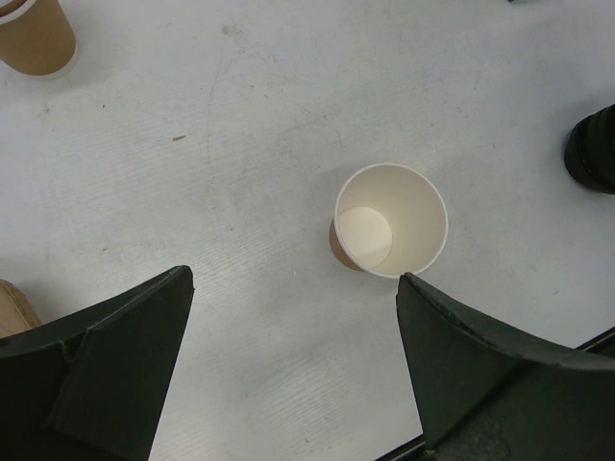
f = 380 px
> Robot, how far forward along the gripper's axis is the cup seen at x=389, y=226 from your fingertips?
16.2cm
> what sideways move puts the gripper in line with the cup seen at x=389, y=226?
8.5cm right
